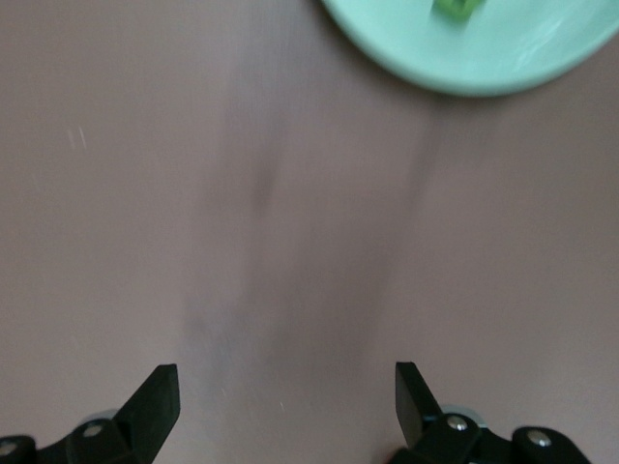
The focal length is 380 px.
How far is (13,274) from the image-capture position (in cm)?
23.5

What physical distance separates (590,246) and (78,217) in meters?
0.330

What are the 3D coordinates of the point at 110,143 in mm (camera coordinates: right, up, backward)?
(-118, 53, -218)

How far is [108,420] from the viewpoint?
109 millimetres

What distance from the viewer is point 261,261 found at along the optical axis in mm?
240

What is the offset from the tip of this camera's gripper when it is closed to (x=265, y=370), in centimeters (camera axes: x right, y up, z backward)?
(-2.1, -3.6, -9.6)

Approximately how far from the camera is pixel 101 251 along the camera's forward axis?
0.234m

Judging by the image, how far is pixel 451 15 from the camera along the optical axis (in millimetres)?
206

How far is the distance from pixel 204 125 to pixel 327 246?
10.4cm

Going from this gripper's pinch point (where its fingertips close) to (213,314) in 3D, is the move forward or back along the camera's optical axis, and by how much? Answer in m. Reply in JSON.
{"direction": "forward", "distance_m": 0.084}

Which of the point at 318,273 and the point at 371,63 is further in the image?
the point at 318,273

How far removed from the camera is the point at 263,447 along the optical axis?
0.904 feet

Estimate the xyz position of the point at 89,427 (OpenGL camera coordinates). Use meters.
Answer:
(-0.062, -0.054, -0.103)

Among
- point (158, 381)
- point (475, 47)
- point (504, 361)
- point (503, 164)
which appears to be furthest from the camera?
point (504, 361)

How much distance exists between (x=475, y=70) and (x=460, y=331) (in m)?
0.167

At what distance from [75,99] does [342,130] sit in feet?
0.506

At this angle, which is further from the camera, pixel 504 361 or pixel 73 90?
pixel 504 361

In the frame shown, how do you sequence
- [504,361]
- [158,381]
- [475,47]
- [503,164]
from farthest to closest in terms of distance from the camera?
[504,361] → [503,164] → [475,47] → [158,381]

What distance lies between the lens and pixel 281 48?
0.210 metres

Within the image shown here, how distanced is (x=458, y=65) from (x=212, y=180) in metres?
0.152

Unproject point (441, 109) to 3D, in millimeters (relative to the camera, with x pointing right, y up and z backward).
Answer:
(77, 74, -221)

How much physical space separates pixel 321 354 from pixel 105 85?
21.4 cm

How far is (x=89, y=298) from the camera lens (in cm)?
24.1

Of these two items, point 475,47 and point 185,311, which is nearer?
point 475,47

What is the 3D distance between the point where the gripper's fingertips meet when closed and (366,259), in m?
0.101

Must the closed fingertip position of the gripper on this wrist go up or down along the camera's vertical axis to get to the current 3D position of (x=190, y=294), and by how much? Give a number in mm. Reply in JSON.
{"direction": "up", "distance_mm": 20}

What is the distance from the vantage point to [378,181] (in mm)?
230
